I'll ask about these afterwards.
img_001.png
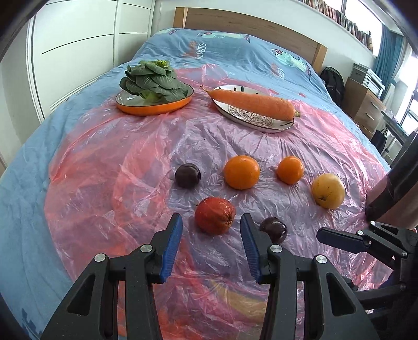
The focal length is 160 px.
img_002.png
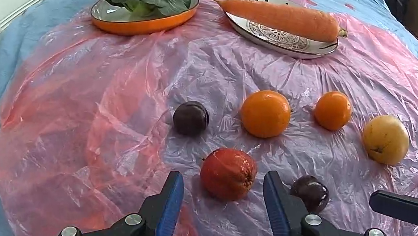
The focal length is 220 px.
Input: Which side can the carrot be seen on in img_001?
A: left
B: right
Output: B
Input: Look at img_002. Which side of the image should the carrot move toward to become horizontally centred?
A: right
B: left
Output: B
